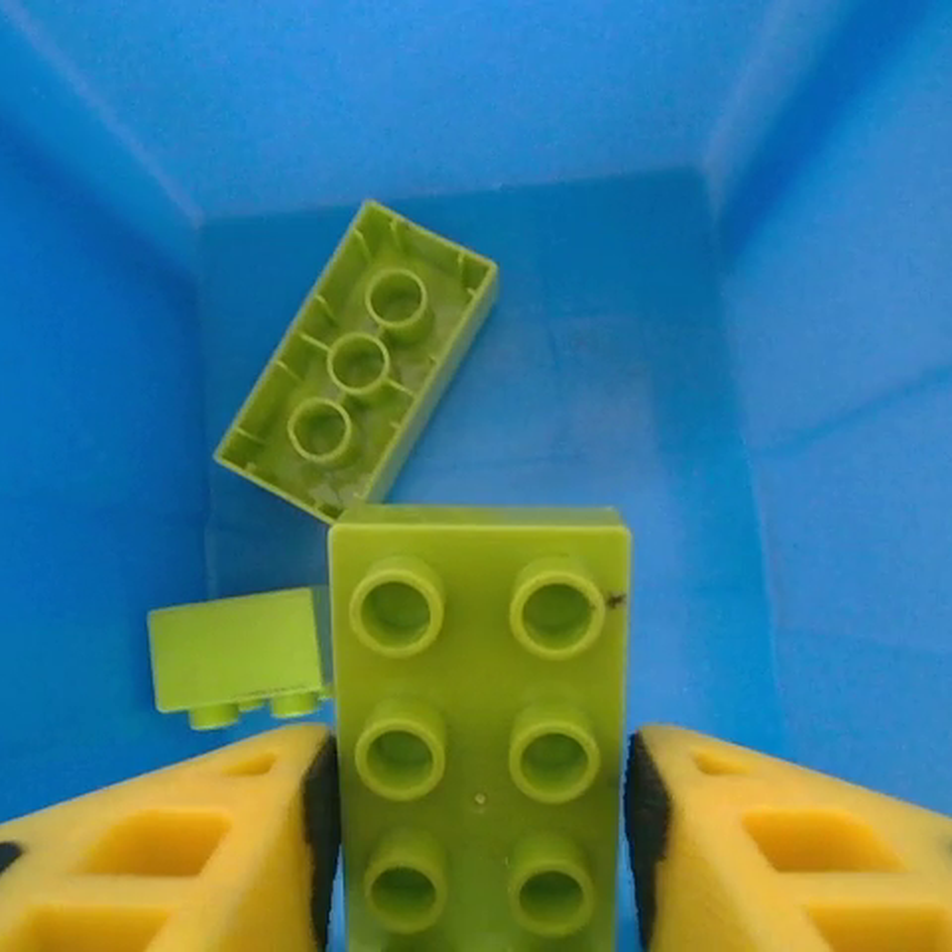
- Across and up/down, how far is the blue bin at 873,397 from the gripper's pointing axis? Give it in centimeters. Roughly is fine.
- Go 6 cm right and 3 cm up.
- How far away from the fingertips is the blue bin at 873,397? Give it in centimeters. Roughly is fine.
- The gap is 8 cm.
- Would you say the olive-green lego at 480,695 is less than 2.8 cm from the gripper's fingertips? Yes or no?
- yes
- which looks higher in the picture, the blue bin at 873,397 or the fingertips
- In the picture, the blue bin at 873,397 appears higher than the fingertips.
